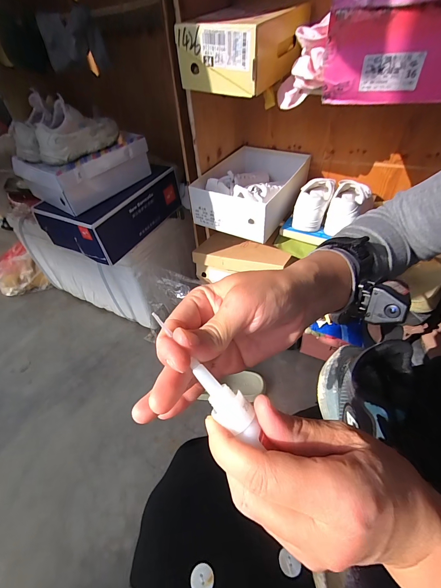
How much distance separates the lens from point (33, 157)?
0.61m

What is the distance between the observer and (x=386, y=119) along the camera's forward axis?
23.74 inches

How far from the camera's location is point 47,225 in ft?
2.25

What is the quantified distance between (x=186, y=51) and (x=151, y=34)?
0.32 metres

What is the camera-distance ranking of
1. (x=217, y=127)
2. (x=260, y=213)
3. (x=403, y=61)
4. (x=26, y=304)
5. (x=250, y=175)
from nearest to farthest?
1. (x=403, y=61)
2. (x=260, y=213)
3. (x=217, y=127)
4. (x=250, y=175)
5. (x=26, y=304)

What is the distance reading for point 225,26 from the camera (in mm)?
441

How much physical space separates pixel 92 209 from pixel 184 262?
0.38 metres

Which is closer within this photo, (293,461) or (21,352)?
(293,461)

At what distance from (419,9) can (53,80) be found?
87.3 cm

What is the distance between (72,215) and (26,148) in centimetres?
15.8

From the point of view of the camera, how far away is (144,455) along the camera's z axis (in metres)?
0.69

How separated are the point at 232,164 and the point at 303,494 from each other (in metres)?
0.78

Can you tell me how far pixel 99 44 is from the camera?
0.71 meters

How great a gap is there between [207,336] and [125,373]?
780 mm

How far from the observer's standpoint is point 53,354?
0.94 metres

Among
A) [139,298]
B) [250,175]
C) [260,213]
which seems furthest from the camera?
[139,298]

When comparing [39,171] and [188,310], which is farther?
[39,171]

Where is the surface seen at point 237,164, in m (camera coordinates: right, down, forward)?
(0.047, -0.361, 0.776)

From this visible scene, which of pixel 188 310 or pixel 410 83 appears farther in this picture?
pixel 410 83

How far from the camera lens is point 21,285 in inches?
44.20

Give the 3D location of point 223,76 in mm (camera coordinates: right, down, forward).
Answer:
(6, -376, 480)

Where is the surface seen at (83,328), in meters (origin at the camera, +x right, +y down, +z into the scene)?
(-0.500, 0.126, 1.008)

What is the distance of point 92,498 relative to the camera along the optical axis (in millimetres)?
623
